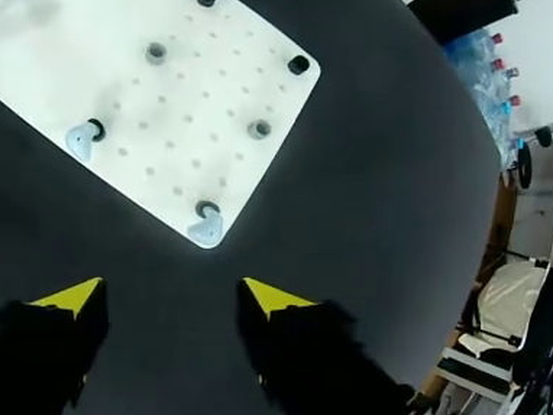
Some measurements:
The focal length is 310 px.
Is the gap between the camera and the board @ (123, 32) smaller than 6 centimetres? No
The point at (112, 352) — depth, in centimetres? It's about 16.6 centimetres away.
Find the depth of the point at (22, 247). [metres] Estimated at 0.136 metres.
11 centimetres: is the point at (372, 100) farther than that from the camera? Yes
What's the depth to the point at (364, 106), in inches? Estimated at 9.8 inches.
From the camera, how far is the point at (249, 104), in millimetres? It's 192 millimetres away.
